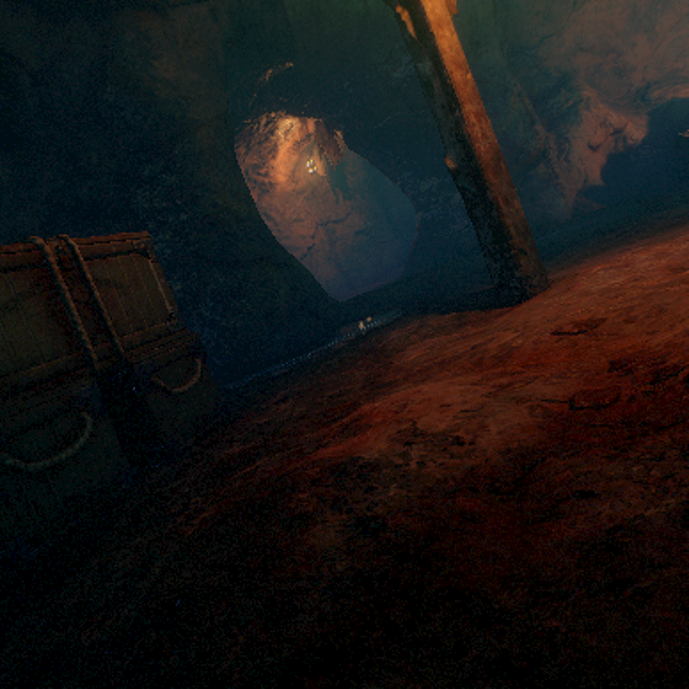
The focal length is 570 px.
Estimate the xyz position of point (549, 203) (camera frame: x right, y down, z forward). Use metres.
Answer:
(3.88, -2.70, 10.92)

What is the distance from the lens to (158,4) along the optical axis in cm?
694

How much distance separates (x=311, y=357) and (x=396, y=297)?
10.9 feet

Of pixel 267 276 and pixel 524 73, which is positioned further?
pixel 524 73

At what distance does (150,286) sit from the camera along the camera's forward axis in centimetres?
437

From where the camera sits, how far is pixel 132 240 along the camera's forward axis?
4290 mm

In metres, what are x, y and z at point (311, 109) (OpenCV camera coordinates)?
(-0.80, -5.58, 13.24)

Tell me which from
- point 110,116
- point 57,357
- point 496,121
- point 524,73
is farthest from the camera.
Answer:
point 524,73

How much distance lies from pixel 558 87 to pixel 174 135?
8262 mm

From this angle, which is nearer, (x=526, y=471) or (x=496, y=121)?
(x=526, y=471)

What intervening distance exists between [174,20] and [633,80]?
35.0ft

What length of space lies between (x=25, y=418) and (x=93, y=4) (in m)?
6.33

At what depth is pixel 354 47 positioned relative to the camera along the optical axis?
1083 cm

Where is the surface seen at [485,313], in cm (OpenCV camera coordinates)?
(130, -30, 533)

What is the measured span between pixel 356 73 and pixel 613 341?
10307mm

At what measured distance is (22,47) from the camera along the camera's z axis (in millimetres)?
6446

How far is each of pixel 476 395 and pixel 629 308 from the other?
48.5 inches

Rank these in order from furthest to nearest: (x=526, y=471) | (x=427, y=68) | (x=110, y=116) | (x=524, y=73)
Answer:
(x=524, y=73) → (x=110, y=116) → (x=427, y=68) → (x=526, y=471)

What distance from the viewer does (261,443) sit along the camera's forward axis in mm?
3558

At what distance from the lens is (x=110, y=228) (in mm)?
8138

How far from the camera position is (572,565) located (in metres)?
1.45

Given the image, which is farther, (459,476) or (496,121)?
(496,121)

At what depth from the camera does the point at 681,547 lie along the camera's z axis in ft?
4.47
